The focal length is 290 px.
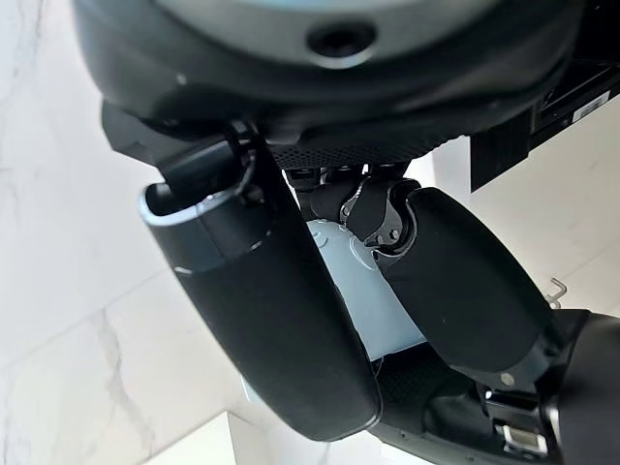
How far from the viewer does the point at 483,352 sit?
105mm

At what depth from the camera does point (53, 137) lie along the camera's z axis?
0.555 meters

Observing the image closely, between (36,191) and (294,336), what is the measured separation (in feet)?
2.422

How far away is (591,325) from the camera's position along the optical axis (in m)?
0.119

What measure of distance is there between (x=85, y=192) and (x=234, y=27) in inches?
28.32

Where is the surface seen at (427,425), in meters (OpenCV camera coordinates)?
(0.051, 0.079, 0.128)

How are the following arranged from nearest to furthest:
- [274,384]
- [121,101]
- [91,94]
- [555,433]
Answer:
[121,101]
[274,384]
[555,433]
[91,94]

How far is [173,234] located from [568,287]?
0.906 metres

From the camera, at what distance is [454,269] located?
0.107 m

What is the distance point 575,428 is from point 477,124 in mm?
106

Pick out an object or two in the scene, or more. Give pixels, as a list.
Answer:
- cup (373,306)

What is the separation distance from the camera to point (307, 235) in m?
0.075

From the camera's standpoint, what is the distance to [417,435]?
0.129 m

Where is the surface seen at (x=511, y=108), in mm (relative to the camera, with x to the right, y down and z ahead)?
(40, -27, 58)

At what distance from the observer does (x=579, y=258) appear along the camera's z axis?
637 millimetres

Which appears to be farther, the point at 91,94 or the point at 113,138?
the point at 91,94

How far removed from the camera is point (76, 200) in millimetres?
601

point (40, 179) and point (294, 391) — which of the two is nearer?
point (294, 391)
